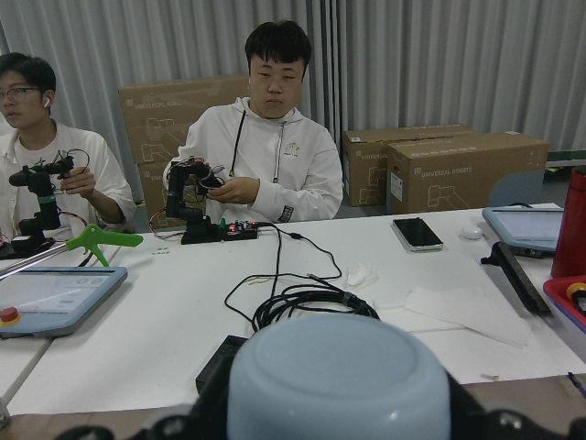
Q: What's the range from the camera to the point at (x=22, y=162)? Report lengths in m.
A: Looks like 1.5 m.
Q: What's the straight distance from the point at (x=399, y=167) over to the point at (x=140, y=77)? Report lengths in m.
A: It comes to 2.0 m.
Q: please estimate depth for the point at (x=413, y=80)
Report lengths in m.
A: Looks like 3.3 m.
